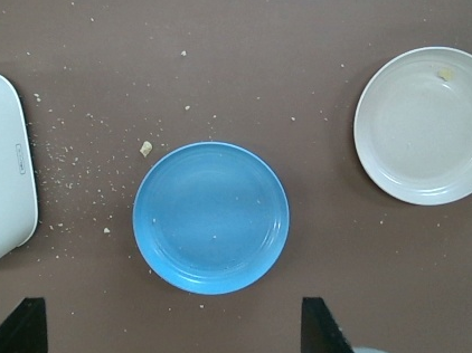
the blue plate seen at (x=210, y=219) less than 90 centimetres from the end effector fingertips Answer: yes
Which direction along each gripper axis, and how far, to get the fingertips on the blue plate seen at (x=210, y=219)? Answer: 2.0 centimetres right, 7.2 centimetres down, 39.8 centimetres forward
